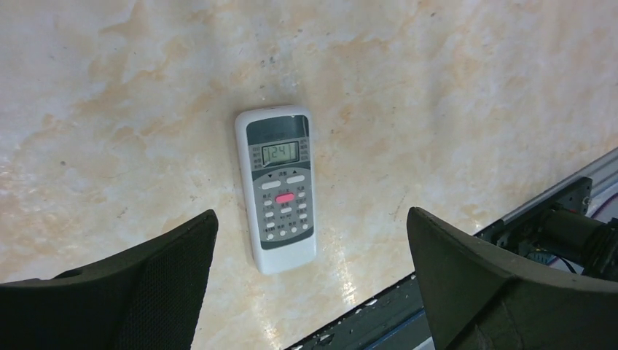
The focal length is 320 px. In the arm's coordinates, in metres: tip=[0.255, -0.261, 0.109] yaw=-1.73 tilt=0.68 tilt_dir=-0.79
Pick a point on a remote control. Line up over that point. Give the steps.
Remote control: pixel (273, 138)
Spot straight below the gripper: (261, 166)
Error right in the picture ≈ 0.009 m
Error up in the picture ≈ 0.020 m
Picture right, in the arm's axes = (cos(yaw), sin(yaw)) = (cos(-1.73), sin(-1.73)) = (-0.159, -0.987)
Picture up, in the arm's axes = (-sin(yaw), cos(yaw)) = (0.987, -0.159)
Move = error right × picture right + error up × picture up = 0.009 × (-0.159, -0.987) + 0.020 × (0.987, -0.159) = (0.018, -0.012) m
Goal = tip + move = (0.255, -0.261) + (0.018, -0.012) = (0.273, -0.273) m
Distance to move = √(0.018² + (-0.012)²) = 0.022 m
Already lined up (within 0.02 m)? 0.022 ≥ 0.02, so no
